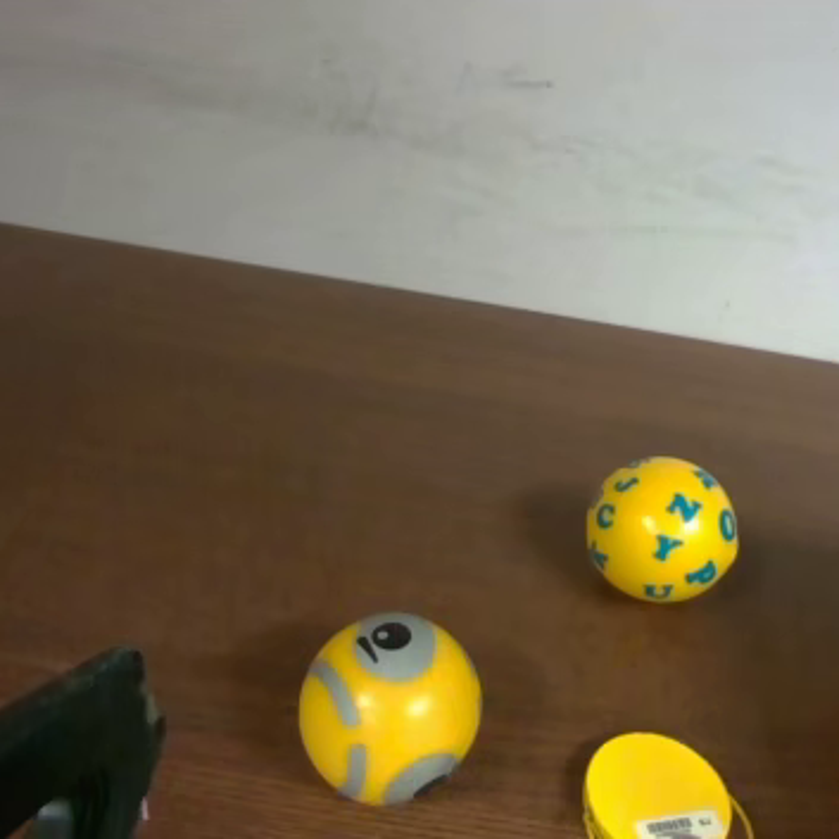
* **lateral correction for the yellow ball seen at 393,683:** left
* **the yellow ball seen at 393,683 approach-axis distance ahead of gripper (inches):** 3.9
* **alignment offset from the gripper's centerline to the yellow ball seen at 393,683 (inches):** left: 1.6, down: 3.9
